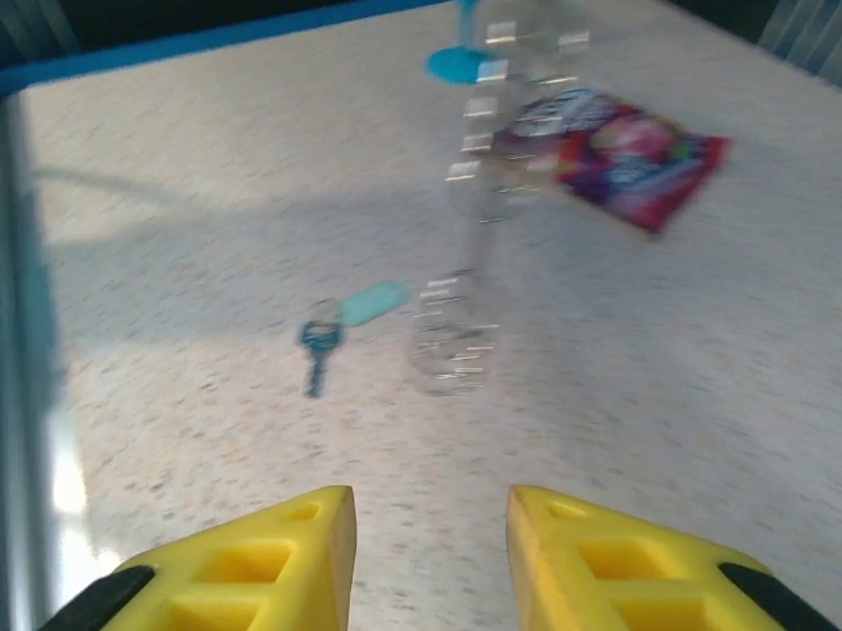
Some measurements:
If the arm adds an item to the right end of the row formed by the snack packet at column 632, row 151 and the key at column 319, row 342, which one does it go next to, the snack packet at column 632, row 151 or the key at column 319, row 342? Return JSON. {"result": "the snack packet"}
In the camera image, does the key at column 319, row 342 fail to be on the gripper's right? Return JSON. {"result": "yes"}
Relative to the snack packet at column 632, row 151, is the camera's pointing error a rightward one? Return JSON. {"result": "no"}
